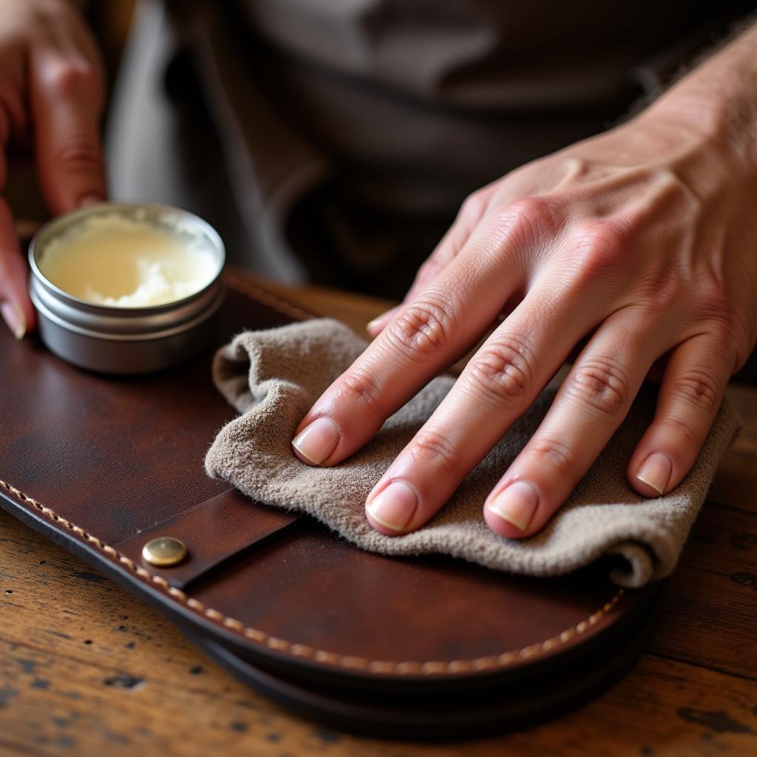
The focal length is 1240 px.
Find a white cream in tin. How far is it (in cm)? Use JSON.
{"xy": [128, 261], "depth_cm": 48.3}
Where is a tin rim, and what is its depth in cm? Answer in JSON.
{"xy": [124, 207], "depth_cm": 50.0}
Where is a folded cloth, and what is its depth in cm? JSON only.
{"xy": [459, 527], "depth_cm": 38.8}
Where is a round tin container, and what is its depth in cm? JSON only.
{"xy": [126, 324], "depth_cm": 45.0}
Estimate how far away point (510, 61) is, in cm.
56.9
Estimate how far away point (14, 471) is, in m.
0.414
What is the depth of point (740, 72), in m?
0.500
